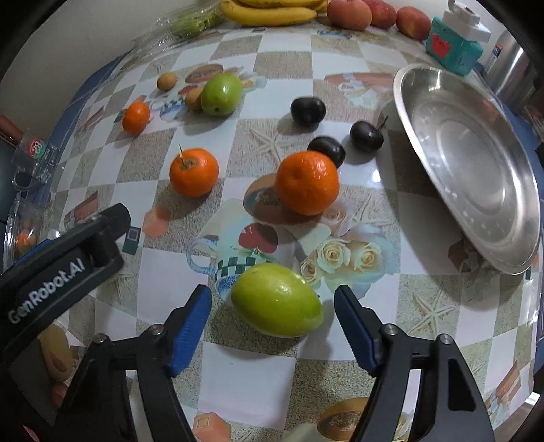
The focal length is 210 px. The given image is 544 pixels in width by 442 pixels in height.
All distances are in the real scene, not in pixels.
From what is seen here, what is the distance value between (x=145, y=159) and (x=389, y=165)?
0.224 meters

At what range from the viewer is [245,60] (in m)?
0.186

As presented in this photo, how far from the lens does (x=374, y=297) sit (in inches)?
4.81

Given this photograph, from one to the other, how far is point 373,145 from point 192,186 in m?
0.132

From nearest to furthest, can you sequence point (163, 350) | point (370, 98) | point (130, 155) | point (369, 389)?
1. point (163, 350)
2. point (369, 389)
3. point (370, 98)
4. point (130, 155)

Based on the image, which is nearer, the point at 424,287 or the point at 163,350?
the point at 163,350

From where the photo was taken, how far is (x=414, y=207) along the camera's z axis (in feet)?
0.428

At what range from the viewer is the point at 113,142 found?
19.2cm

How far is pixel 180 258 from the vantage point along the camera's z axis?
0.145m

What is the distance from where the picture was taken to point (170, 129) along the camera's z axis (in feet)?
0.581

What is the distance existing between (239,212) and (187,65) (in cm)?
24.6

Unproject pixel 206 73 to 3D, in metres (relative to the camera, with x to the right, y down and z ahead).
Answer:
(-0.079, -0.198, 0.192)

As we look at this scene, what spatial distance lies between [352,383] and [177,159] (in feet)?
0.648

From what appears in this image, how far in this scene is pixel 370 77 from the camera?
16.0cm

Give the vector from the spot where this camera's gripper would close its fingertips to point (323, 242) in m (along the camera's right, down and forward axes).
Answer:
(0.034, -0.031, 0.006)

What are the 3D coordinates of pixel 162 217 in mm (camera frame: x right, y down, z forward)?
(-90, -14, 155)

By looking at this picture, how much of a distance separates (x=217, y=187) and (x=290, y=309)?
0.105 m

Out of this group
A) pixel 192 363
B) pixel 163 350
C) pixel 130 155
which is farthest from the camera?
pixel 130 155

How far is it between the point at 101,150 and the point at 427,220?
369mm

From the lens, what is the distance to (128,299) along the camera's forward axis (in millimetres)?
145

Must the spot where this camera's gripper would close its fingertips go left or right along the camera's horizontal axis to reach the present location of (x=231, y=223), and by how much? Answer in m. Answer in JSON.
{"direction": "left", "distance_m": 0.029}

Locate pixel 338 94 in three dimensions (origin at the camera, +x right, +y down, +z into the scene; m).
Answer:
(0.064, -0.133, 0.159)

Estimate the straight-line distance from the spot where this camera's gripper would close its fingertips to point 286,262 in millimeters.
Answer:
20

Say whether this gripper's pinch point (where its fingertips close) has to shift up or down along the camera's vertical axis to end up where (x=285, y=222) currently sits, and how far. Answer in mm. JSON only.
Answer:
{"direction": "up", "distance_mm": 44}

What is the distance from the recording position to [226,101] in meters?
0.145

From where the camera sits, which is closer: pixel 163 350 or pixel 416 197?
pixel 163 350

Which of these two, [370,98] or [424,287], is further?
[370,98]
